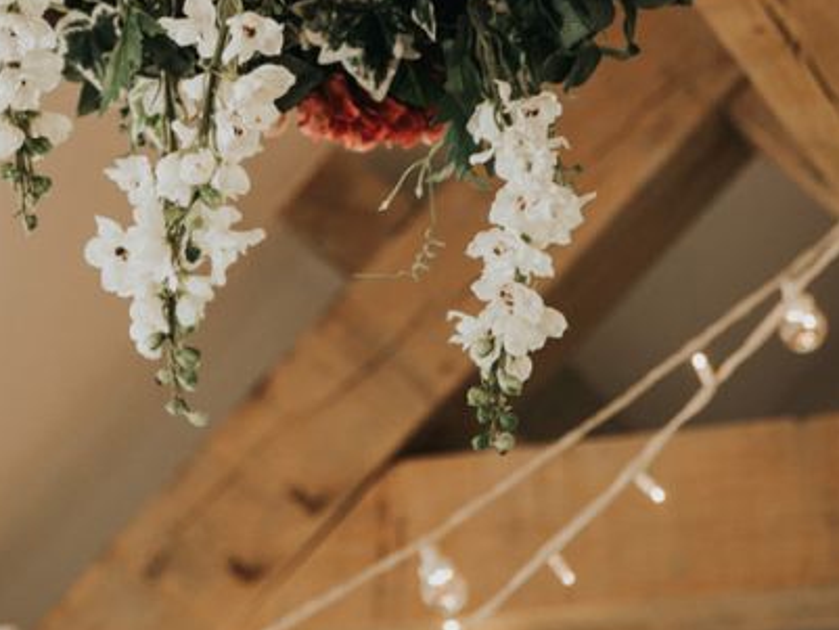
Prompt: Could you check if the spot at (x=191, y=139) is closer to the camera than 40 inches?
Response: No

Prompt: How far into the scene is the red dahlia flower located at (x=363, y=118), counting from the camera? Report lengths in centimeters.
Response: ~195.0 centimeters

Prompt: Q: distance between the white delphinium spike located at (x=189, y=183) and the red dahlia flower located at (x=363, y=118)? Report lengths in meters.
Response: ~0.221 meters

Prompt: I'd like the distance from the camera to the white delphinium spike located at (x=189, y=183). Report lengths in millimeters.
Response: ~1762 millimeters

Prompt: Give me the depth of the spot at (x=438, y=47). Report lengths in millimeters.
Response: ~1899 millimeters

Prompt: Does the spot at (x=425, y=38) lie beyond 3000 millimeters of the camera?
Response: No

